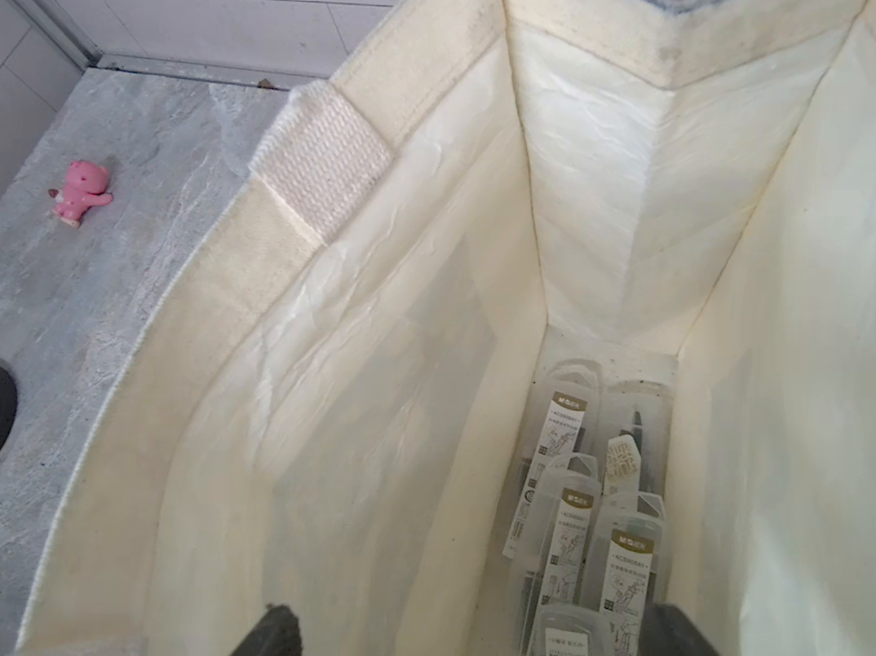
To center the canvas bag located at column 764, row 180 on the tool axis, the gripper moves 12.9 centimeters right and 2.9 centimeters up.
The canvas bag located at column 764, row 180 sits 22.6 centimeters from the gripper's fingertips.
